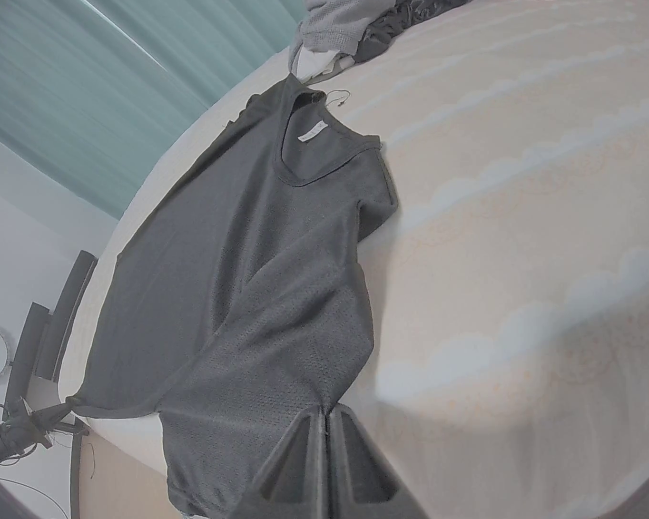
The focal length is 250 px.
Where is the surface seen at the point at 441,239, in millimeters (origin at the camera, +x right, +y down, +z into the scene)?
(56, -10, 111)

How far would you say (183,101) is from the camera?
137.9cm

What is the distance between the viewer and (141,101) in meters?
1.301

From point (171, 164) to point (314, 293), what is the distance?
0.941 meters

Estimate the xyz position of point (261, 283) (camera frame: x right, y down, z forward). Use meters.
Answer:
(-0.036, 0.014, 0.140)

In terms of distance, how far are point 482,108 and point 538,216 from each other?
0.100 m

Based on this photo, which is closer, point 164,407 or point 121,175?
point 164,407

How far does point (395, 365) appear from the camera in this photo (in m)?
0.094

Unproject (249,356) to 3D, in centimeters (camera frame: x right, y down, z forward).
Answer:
(-4.1, 5.2, 12.4)

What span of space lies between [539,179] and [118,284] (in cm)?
59.8

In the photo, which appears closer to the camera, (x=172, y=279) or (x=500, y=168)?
(x=500, y=168)

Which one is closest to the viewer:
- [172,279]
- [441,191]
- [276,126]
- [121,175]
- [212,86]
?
[441,191]

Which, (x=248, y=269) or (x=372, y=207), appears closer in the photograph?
(x=372, y=207)

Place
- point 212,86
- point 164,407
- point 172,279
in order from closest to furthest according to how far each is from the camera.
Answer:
point 164,407 < point 172,279 < point 212,86

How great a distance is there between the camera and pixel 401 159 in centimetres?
15.5

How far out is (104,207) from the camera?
198.7 centimetres

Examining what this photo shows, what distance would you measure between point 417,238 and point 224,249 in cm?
15.0

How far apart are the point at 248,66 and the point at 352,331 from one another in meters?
1.755

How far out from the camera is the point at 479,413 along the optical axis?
0.224 ft

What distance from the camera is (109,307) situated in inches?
14.58

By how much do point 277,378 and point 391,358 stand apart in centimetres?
5.5

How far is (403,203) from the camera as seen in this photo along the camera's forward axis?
135mm

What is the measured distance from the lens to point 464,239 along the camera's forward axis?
105 mm
